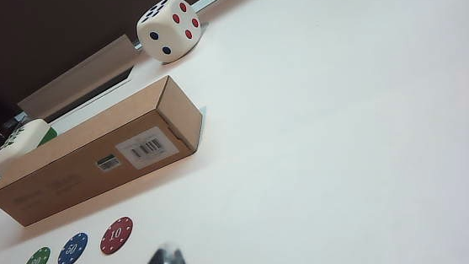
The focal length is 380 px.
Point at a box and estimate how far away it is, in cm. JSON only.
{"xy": [150, 131], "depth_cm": 39.5}
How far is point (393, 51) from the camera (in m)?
0.334
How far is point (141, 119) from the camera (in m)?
0.388
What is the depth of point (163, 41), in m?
0.632
